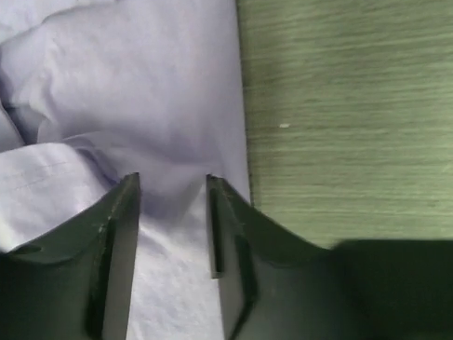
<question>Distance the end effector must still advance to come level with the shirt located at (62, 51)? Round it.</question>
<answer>8cm.</answer>
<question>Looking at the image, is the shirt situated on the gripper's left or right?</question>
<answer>Left.</answer>
